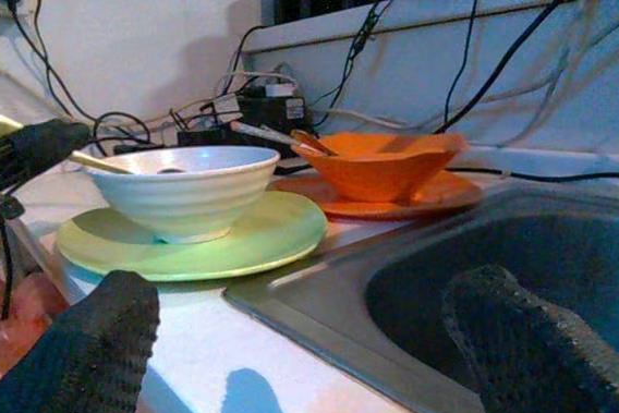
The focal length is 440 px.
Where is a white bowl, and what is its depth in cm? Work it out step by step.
Pixel: (193, 206)
Opposite edges: (107, 200), (264, 190)
Apparent size = sqrt((264 - 107)**2 + (200 - 190)**2) = 157 px
Actual size ~ 11.7 cm
Depth = focal length * actual size / apparent size = 440 * 11.7 / 157 = 32.8 cm
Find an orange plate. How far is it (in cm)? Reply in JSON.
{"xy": [447, 193], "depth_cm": 45.3}
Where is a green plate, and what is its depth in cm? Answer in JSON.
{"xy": [284, 226], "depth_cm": 37.1}
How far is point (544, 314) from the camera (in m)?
0.073
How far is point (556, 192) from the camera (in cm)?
47.1
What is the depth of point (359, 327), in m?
0.236
